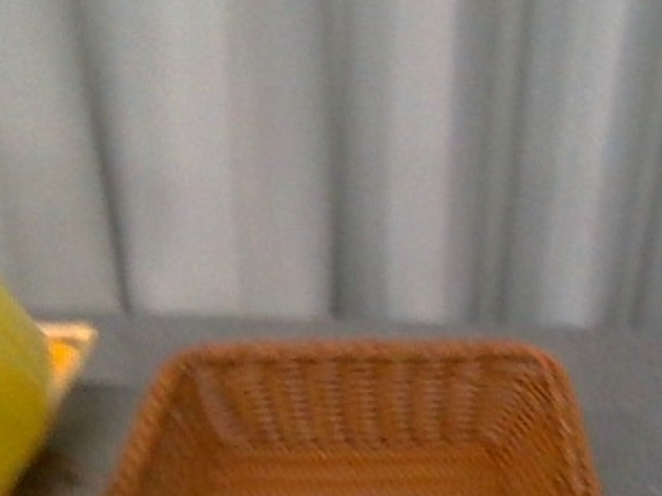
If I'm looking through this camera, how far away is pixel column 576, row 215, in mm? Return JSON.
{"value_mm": 675}
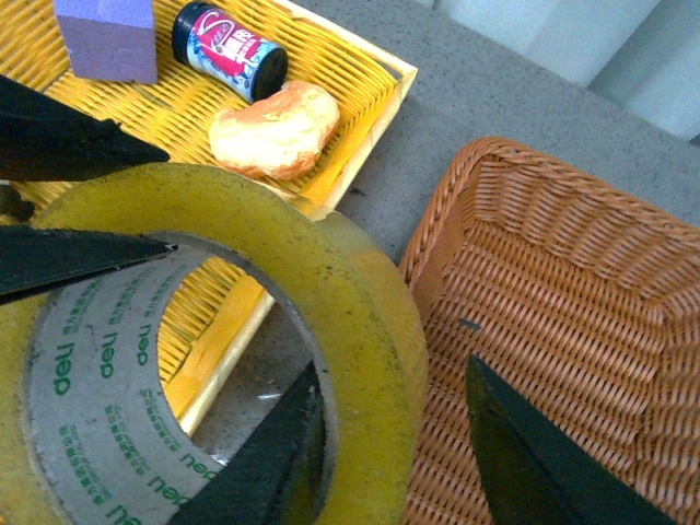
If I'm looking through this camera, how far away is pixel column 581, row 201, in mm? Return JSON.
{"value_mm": 302}
